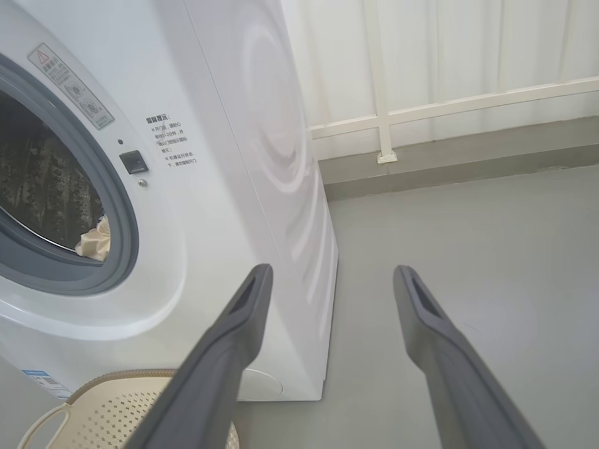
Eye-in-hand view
Estimate depth: the white railing @ [487, 99]. Reply in plain English. Roughly 109.5 cm.
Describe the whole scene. A white front-loading washing machine stands on a smooth grey floor, with some pale fabric visible inside its round opening. A cream-colored perforated basket sits in front of it at the lower left, and a white railing runs along a low ledge at the back. Two grey gripper fingers reach in from the bottom of the view.
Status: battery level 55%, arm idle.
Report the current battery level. 55%
Please determine whether the spot at pixel [521, 197] is closer to the camera than the spot at pixel [440, 40]. Yes
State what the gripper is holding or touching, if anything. The gripper is open and isn't holding anything.
From the camera's point of view, is the spot at pixel [300, 288] or the spot at pixel [281, 49] farther away? Reply in plain English. The spot at pixel [281, 49] sits farther back.
